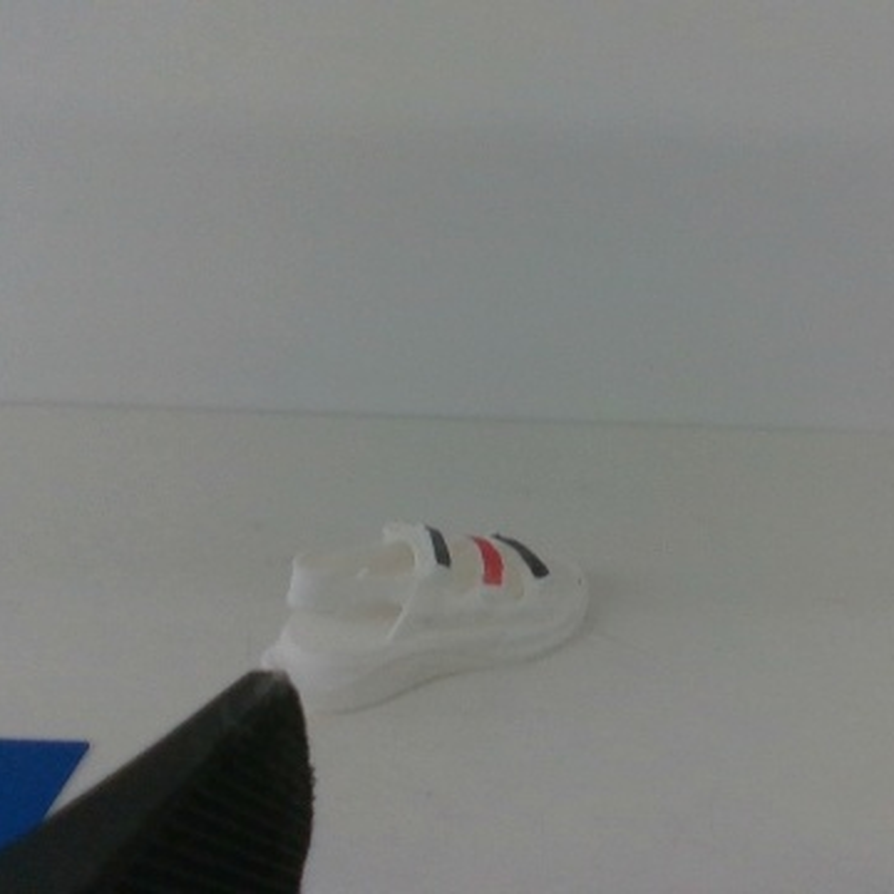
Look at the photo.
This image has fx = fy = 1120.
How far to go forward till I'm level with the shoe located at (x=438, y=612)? 0.276 m
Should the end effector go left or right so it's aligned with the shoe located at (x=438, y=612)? Left
